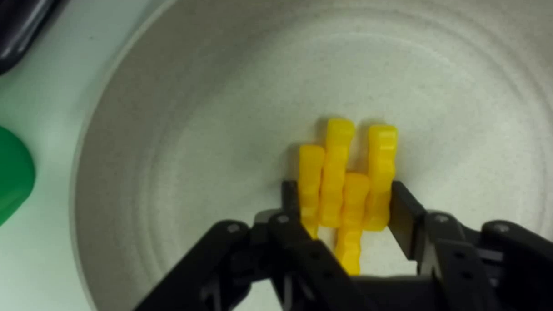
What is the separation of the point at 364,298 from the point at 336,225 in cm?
8.8

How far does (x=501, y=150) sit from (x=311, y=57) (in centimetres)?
10.4

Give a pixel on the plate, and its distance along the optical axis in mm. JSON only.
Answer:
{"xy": [241, 100], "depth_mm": 160}

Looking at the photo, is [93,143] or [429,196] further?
[429,196]

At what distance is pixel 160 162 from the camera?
6.53 inches

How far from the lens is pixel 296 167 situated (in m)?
0.169

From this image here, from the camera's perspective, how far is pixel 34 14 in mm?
136

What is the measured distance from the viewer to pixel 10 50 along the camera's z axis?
0.137 m

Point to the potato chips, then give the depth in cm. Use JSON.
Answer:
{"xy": [336, 176], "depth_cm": 16.1}

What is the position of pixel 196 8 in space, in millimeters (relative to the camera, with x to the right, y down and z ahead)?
(-31, -56, 129)

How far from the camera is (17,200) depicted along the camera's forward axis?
158 millimetres

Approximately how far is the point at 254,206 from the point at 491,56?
137mm

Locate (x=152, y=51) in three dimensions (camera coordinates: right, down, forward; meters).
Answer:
(-0.050, -0.042, 0.135)

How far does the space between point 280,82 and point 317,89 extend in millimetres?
18

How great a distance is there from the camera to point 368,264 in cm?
18.0

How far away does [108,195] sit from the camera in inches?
6.29

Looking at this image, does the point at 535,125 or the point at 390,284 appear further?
the point at 535,125

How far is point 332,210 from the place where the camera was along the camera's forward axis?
0.536 feet
